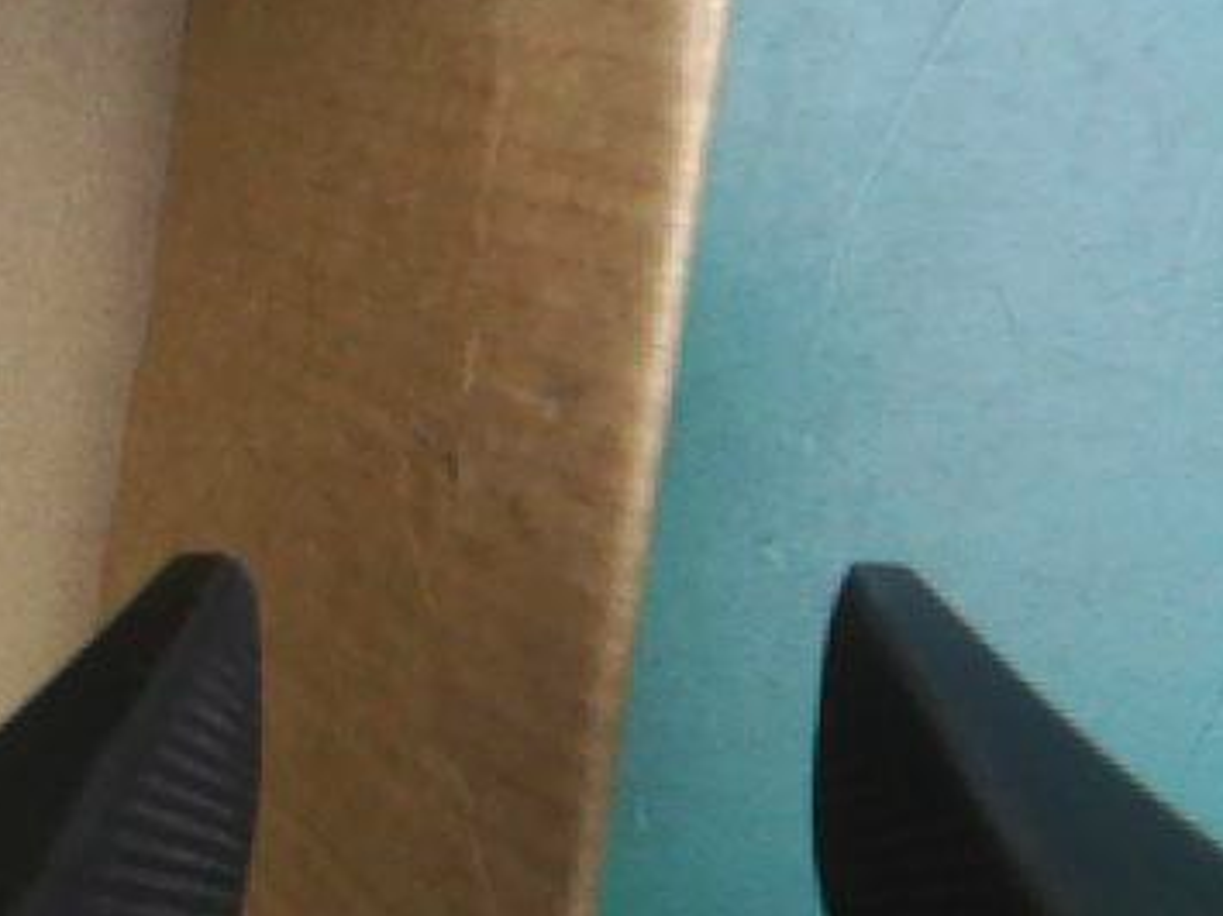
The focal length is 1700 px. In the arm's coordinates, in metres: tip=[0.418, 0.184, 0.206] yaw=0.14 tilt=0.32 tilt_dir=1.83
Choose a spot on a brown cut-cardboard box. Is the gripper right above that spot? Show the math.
Brown cut-cardboard box: pixel (22, 156)
Where the gripper would land: (542, 639)
Error right in the image ≈ -0.077 m
Error up in the image ≈ 0.036 m
Image right, in the arm's axes = (cos(yaw), sin(yaw)) = (cos(0.14), sin(0.14)) = (0.990, 0.140)
Image up, in the arm's axes = (-sin(yaw), cos(yaw)) = (-0.140, 0.990)
Move = error right * image right + error up * image up = -0.077 * (0.990, 0.140) + 0.036 * (-0.140, 0.990) = (-0.081, 0.025) m
Goal = tip + move = (0.418, 0.184) + (-0.081, 0.025) = (0.337, 0.209) m
Length of the move = sqrt((-0.081)^2 + 0.025^2) = 0.085 m
Lined up (within 0.02 m)? 0.085 >= 0.02, so no
